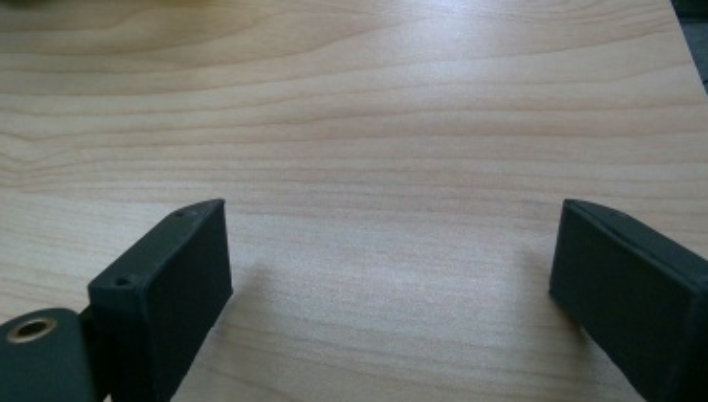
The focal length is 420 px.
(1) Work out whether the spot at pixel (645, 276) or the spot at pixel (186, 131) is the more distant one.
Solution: The spot at pixel (186, 131).
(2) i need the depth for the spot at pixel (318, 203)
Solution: About 5in.
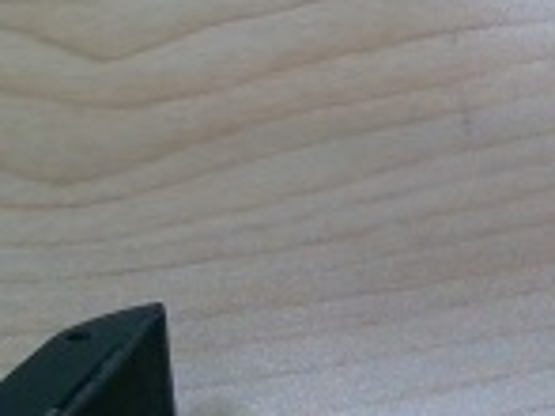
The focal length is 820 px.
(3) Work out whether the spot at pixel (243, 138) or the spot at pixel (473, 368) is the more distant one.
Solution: The spot at pixel (243, 138).
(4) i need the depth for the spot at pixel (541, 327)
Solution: About 5in.
